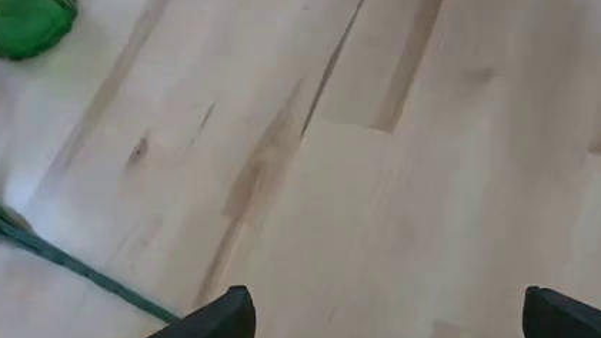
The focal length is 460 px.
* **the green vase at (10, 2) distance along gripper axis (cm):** 19.3
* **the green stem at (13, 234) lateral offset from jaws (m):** left: 0.183
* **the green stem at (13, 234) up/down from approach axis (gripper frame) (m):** down: 0.029
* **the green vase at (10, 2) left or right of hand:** left
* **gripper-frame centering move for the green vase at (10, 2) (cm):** left: 20.5 and up: 8.6
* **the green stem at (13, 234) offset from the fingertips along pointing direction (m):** 0.122
